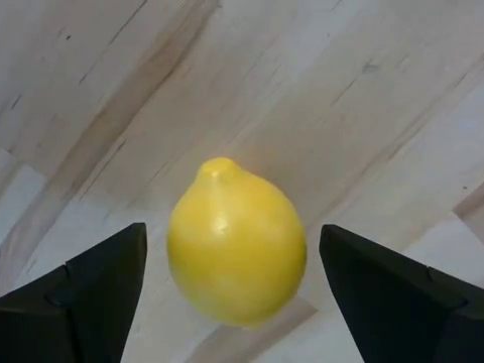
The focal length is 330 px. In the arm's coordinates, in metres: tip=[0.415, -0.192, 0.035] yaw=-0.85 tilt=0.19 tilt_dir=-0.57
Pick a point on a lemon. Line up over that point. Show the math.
Lemon: pixel (236, 253)
Going straight down, the gripper lands at: (232, 241)
Gap right in the image ~ -0.005 m
Gap up in the image ~ 0.007 m (measured parallel to the ground, though from here the point appears below the landing spot)
Image right, in the arm's axes = (cos(yaw), sin(yaw)) = (cos(-0.85), sin(-0.85)) = (0.660, -0.751)
Image up, in the arm's axes = (-sin(yaw), cos(yaw)) = (0.751, 0.660)
Move = gap right * image right + gap up * image up = -0.005 * (0.660, -0.751) + 0.007 * (0.751, 0.660) = (0.002, 0.008) m
Goal = tip + move = (0.415, -0.192) + (0.002, 0.008) = (0.417, -0.184) m
Length of the move = sqrt(0.002**2 + 0.008**2) = 0.008 m
Lined up to begin with (within 0.02 m)? 0.008 < 0.02, so yes
